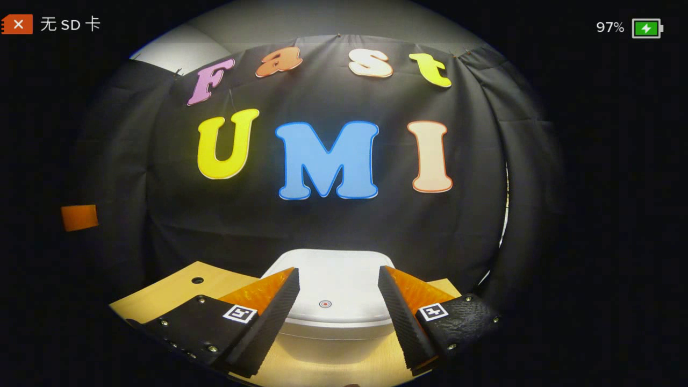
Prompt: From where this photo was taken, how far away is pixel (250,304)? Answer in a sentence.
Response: Its depth is about 7.3 centimetres.

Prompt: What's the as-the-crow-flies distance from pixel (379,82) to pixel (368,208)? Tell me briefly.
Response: Around 53.3 centimetres.

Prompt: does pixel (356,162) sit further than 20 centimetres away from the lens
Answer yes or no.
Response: yes

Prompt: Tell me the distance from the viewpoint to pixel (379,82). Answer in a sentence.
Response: It's about 49.5 centimetres away.

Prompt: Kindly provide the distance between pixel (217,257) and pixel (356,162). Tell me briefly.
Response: Around 71.4 centimetres.

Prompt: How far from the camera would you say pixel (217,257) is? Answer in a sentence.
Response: Pixel (217,257) sits about 55.3 centimetres away.

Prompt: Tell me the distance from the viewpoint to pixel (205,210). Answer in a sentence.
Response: It's 52.4 centimetres away.

